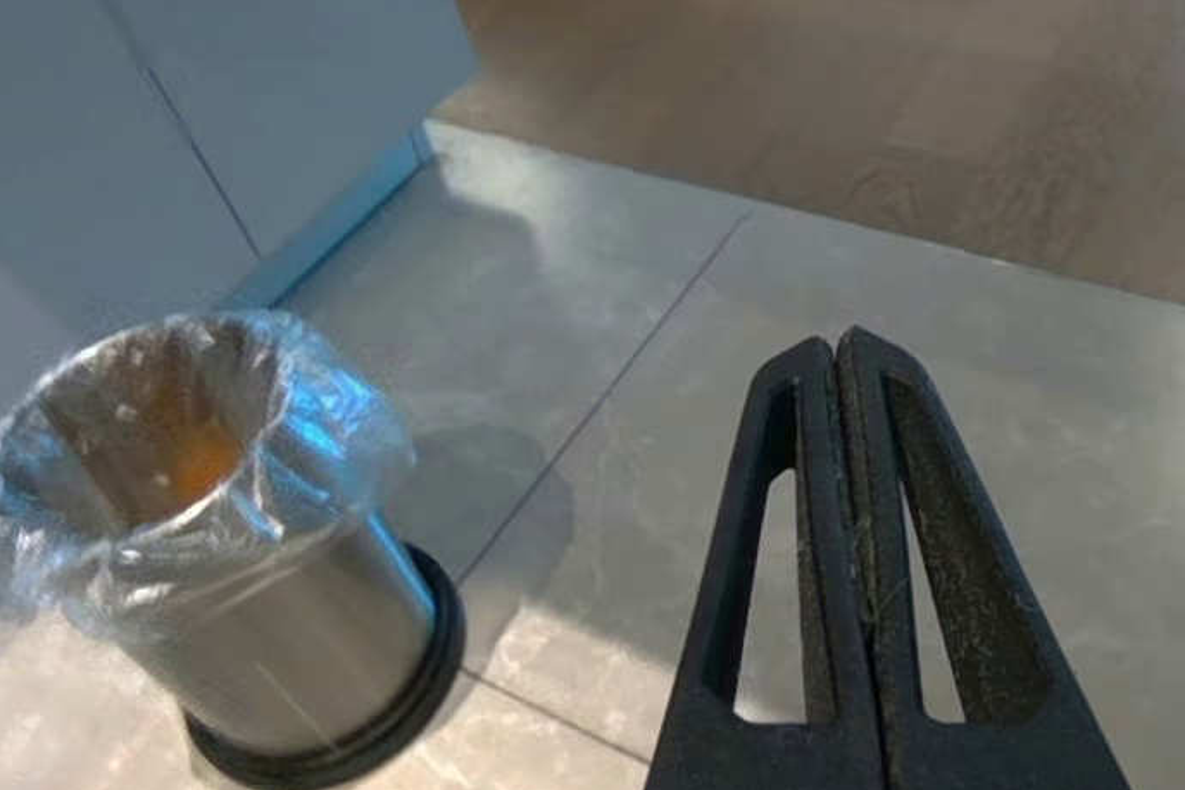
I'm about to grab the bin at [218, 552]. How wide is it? Something like 21.8 cm.
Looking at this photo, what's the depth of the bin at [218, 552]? It's about 62.1 cm away.
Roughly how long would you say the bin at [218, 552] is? Best guess, 35.2 cm.
